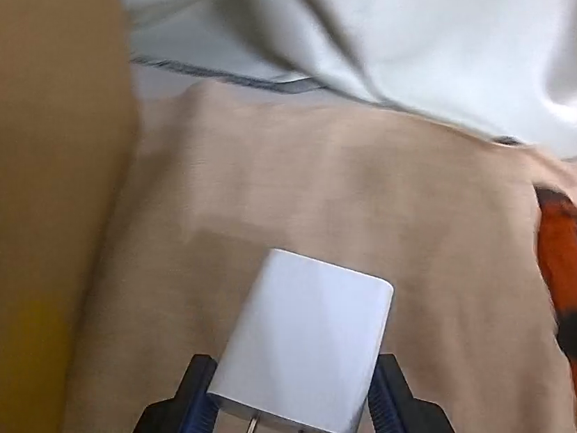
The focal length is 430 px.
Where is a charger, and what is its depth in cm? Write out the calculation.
Location: (298, 358)
Edges: (225, 351), (367, 393)
Size in the image = √((367 − 225)² + (393 − 351)²) = 148 px
Physical size ≈ 3.4 cm
Depth = focal length × physical size ÷ size in the image = 430 × 3.4 ÷ 148 = 9.9 cm
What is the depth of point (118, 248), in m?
0.21
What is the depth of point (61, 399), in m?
0.16
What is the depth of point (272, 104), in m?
0.27
